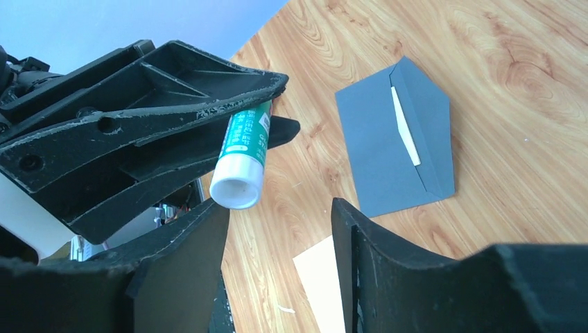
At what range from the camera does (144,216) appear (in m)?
0.68

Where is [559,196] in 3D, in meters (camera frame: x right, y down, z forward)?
(0.283, 0.034, 0.310)

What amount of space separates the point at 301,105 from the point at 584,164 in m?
0.39

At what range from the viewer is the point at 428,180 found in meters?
0.39

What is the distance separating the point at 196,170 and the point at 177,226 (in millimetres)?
54

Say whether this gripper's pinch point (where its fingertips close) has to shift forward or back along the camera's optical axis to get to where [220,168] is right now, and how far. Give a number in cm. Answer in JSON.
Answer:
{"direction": "back", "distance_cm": 3.7}

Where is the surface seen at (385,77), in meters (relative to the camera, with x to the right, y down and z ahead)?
(0.147, -0.136, 0.461)

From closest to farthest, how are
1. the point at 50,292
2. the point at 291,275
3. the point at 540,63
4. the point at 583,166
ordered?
the point at 50,292, the point at 583,166, the point at 540,63, the point at 291,275

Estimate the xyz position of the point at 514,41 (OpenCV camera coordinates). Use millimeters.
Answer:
(284, -156, 374)

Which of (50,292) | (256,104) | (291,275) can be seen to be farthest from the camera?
(291,275)

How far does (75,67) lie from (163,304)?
2.594 ft

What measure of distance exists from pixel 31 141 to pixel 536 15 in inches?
20.13

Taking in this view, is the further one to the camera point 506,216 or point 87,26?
point 87,26

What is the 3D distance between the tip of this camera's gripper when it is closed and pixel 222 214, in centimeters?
2.9

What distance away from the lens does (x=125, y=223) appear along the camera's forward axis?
156mm

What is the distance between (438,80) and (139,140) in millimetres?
410

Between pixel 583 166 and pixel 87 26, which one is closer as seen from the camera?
pixel 583 166

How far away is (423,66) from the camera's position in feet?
1.42

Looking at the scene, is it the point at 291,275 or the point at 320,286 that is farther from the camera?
the point at 291,275

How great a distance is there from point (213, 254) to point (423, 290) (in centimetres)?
8.8

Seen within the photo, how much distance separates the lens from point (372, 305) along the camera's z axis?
7.1cm

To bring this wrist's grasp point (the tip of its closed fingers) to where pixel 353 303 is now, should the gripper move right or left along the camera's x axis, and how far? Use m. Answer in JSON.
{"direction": "right", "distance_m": 0.025}

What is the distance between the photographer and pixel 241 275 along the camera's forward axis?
52.2 centimetres

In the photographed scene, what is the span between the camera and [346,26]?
53.6 centimetres

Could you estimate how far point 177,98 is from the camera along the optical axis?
148 millimetres

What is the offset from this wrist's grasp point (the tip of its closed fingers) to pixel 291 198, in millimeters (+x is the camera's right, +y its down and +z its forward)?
(7, 39, 355)

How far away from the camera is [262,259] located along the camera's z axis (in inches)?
19.88
